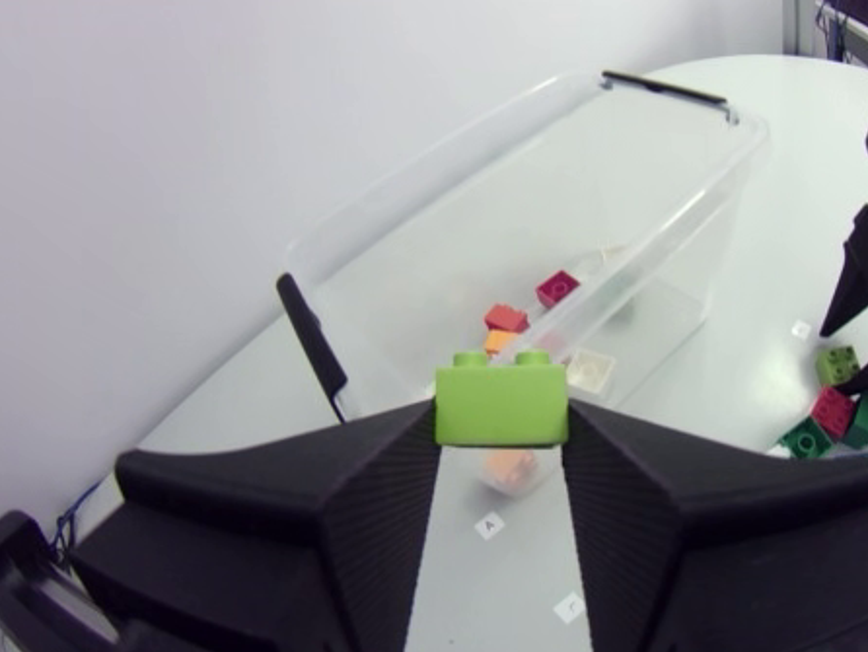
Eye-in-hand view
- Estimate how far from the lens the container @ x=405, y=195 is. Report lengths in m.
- 0.296 m
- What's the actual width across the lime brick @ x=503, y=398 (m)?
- 0.020 m
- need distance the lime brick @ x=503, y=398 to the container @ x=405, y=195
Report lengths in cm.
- 22.5 cm
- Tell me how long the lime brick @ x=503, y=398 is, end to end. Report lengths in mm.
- 32 mm
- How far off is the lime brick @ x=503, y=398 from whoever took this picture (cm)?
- 10.1 cm
